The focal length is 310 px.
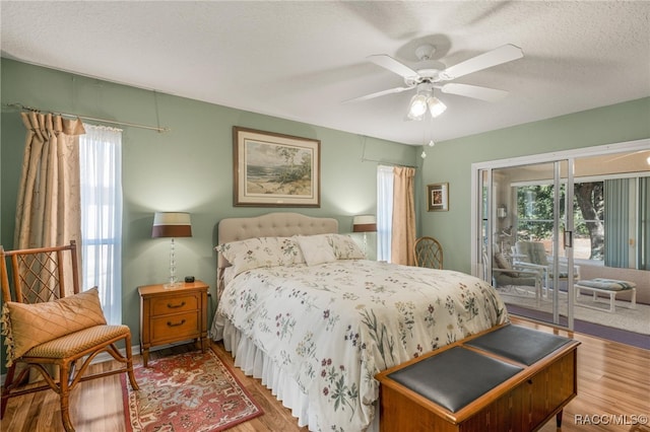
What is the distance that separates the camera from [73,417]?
205cm

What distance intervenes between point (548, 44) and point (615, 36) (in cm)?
39

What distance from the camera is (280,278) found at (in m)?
2.64

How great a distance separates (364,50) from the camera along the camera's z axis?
90.6 inches

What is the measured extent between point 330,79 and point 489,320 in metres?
2.42

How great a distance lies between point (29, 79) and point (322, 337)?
10.1ft

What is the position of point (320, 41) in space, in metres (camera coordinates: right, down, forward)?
(-0.03, -1.22, 2.18)

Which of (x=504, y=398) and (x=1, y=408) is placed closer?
(x=504, y=398)

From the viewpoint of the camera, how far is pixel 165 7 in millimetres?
1853

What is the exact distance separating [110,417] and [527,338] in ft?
9.24

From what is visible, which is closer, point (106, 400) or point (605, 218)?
point (106, 400)

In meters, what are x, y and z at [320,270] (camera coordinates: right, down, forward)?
(-0.04, 0.52, 3.02)

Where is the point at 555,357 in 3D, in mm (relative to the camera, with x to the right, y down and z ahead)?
(1382, 851, 1891)

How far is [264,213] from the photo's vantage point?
385 cm

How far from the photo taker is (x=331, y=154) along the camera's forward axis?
4.44 meters

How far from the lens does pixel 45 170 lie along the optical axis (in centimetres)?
249

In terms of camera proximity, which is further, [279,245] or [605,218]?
[605,218]

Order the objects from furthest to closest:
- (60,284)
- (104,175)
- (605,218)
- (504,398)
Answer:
(605,218) → (104,175) → (60,284) → (504,398)

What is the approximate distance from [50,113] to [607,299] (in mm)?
7331

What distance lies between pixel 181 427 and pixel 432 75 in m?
2.86

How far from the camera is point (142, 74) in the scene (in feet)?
8.98

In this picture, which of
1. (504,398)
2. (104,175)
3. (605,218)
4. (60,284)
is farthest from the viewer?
(605,218)

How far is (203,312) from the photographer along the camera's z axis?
294cm
